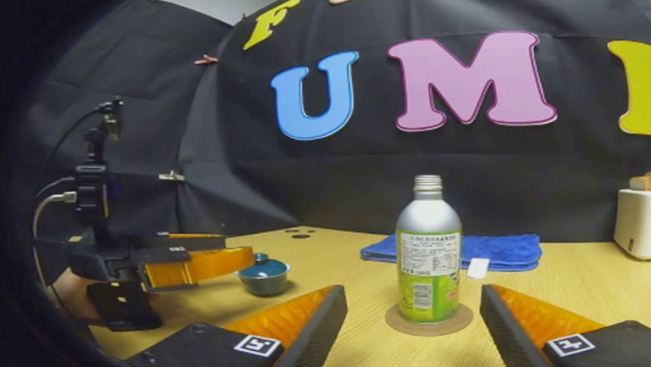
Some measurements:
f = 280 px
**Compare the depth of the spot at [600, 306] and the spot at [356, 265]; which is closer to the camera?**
the spot at [600, 306]

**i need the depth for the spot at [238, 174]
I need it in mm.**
981mm

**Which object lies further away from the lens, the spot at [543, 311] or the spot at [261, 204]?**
the spot at [261, 204]

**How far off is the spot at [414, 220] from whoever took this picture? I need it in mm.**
230mm

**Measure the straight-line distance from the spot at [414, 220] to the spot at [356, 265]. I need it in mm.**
292mm

